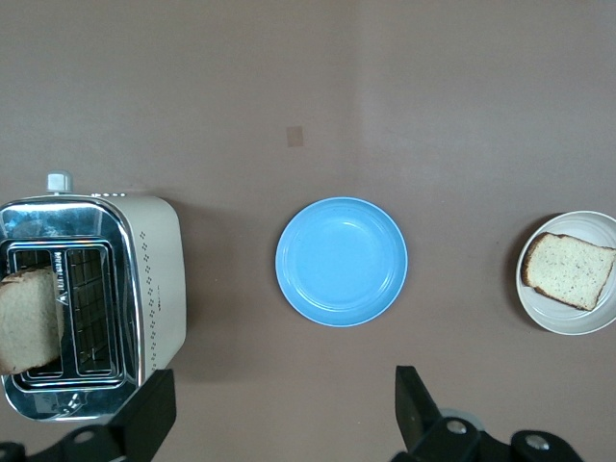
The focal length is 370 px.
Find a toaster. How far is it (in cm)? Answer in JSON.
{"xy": [110, 245], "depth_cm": 38.8}
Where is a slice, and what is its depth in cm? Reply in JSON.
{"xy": [565, 269], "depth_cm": 57.8}
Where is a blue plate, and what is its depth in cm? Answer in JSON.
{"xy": [341, 254], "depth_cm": 57.5}
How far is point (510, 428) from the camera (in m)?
0.626
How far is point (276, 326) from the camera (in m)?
0.591
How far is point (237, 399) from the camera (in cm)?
60.4
